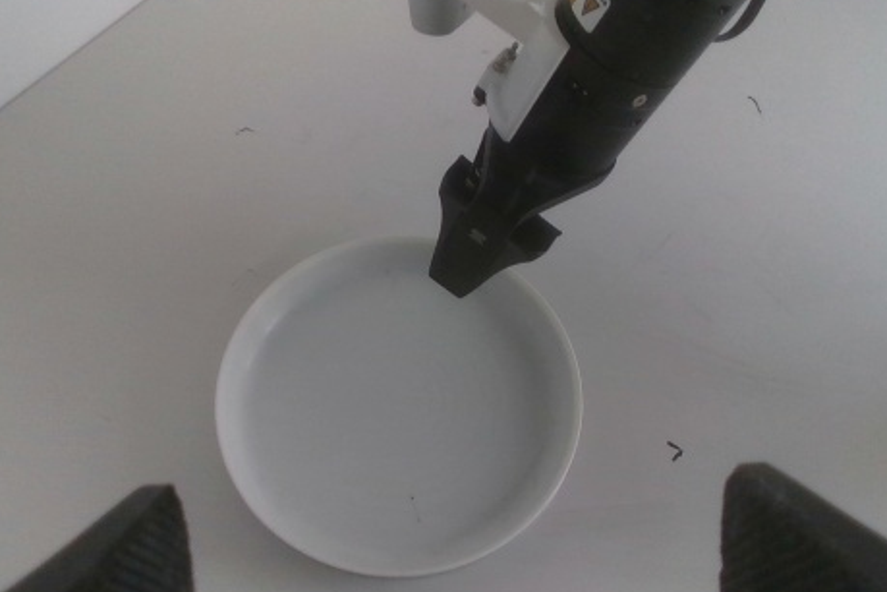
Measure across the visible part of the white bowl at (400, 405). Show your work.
Actual size ~ 19.4 cm
Edge pixels: (228, 347), (565, 472)
Apparent size = sqrt((565 - 228)**2 + (472 - 347)**2) = 359 px
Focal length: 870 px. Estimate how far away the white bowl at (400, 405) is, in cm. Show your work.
Distance = focal length * actual size / apparent size = 870 * 19.4 / 359 = 47.0 cm
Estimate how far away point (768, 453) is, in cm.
46.5
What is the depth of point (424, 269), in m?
0.525
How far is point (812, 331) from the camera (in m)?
0.503
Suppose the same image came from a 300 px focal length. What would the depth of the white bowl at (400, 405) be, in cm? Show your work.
Distance = focal length * actual size / apparent size = 300 * 19.4 / 359 = 16.2 cm
